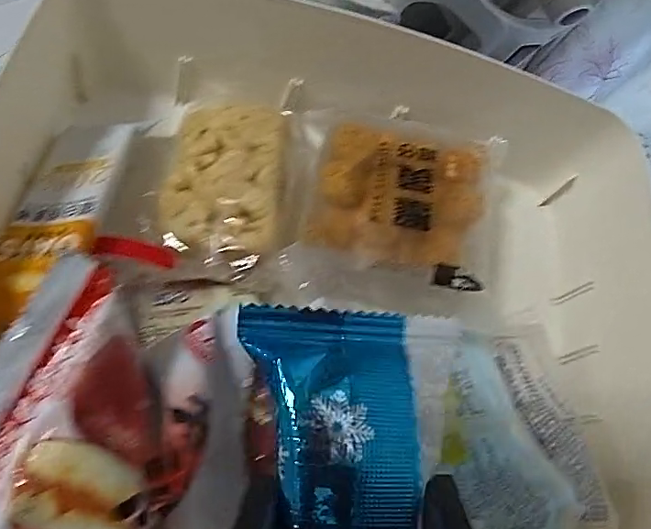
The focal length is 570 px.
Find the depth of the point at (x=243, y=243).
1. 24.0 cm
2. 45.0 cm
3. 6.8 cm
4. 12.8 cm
1. 24.0 cm
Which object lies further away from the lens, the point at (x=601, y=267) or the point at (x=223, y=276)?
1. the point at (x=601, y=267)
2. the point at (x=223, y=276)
1. the point at (x=601, y=267)
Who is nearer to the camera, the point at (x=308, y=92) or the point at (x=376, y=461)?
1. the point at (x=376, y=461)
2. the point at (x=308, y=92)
1. the point at (x=376, y=461)
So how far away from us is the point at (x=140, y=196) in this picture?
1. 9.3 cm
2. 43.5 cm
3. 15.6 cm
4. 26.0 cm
4. 26.0 cm
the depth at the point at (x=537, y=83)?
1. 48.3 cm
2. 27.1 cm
2. 27.1 cm
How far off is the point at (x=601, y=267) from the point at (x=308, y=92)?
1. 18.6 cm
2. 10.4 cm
1. 18.6 cm
